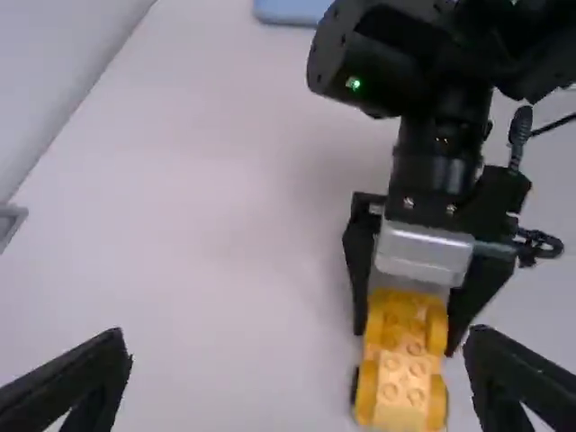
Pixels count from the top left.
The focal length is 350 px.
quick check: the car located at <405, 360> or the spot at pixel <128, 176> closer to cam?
the car located at <405, 360>
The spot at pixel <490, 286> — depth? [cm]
21.6 centimetres
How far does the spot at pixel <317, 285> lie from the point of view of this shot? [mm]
295 millimetres
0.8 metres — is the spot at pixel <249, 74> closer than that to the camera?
yes
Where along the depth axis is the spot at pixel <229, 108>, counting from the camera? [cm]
40.5 centimetres
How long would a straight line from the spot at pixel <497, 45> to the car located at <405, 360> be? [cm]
19.4 centimetres
